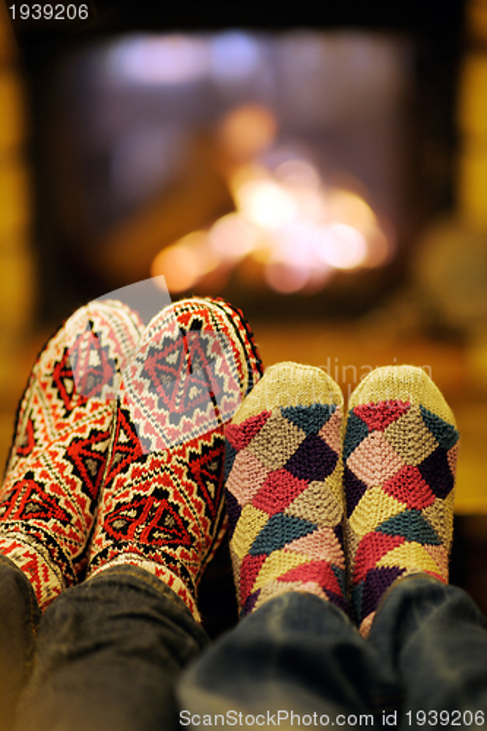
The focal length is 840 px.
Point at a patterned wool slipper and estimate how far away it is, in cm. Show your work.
Location: (173, 445)
Opposite edges: (146, 567), (205, 301)
Apparent size = sqrt((205 - 146)^2 + (567 - 301)^2) = 272 px
True size: about 22.0 cm
Depth = focal length * true size / apparent size = 840 * 22.0 / 272 = 67.9 cm
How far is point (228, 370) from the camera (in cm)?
67.8
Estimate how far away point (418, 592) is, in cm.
49.3
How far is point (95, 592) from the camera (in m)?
0.49
